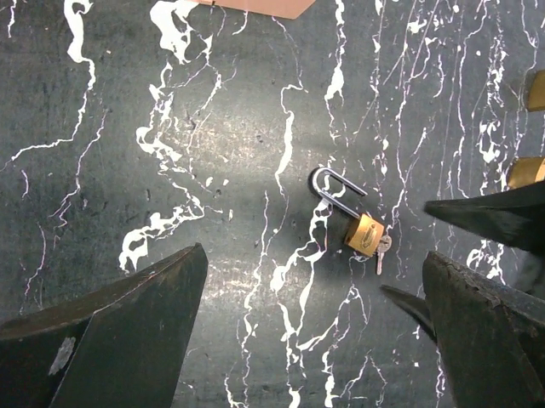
- To drag a selection box from the center of the silver shackle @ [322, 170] to the center of the small key @ [385, 244] in top-origin pixel coordinates, would the y displacement be negative or positive?
- Positive
- Starting a slow upward pan at the bottom of the picture, which would a viewer see before the other: the small key @ [385, 244] or the silver shackle?
- The small key
- Would the small key @ [385, 244] have to move leftward in the picture to reach its centre?
- Yes
- If the gripper must move toward the small key @ [385, 244], should it shift left or right in this view?
- Right
